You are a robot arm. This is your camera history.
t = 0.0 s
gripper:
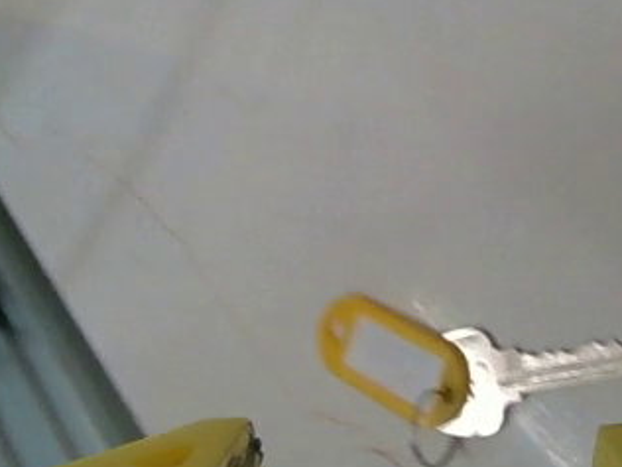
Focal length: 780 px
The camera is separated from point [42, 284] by 31cm.
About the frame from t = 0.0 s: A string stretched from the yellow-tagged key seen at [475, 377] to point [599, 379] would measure 3cm.
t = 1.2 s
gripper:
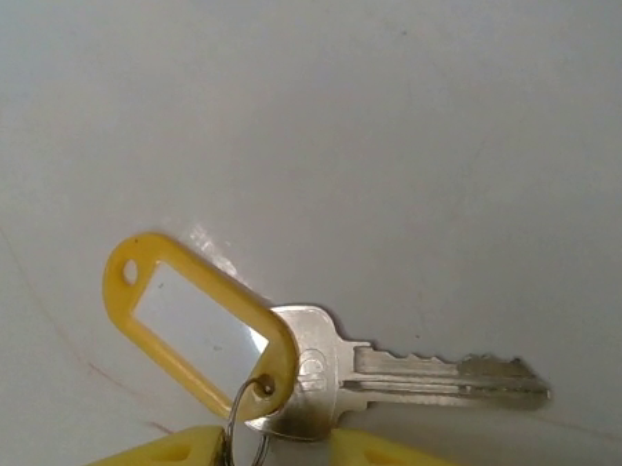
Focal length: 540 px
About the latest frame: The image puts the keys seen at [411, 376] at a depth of 9cm.
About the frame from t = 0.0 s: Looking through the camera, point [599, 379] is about 16cm away.
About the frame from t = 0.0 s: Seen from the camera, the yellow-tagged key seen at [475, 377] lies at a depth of 18cm.
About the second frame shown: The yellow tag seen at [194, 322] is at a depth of 11cm.
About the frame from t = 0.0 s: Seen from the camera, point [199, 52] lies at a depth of 26cm.
